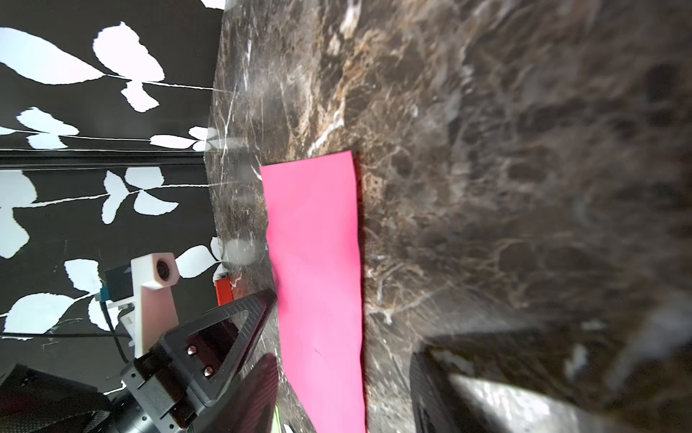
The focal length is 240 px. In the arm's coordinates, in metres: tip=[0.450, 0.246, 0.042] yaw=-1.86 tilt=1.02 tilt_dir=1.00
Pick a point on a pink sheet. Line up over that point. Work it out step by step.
Pink sheet: at (311, 187)
Where the gripper would land: (392, 336)
Offset right in the image ≈ -0.071 m
Offset up in the image ≈ 0.056 m
Image right, in the arm's axes = (cos(yaw), sin(yaw)) = (cos(-1.86), sin(-1.86)) = (-0.285, -0.958)
Image up, in the arm's axes = (-sin(yaw), cos(yaw)) = (0.958, -0.285)
Move = offset right × image right + offset up × image up = -0.071 × (-0.285, -0.958) + 0.056 × (0.958, -0.285) = (0.074, 0.052) m
New position = tip + move = (0.450, 0.246) + (0.074, 0.052) = (0.524, 0.298) m
Distance to move = √(0.074² + 0.052²) = 0.090 m
Lined up before moving (within 0.02 m)? 0.090 ≥ 0.02, so no
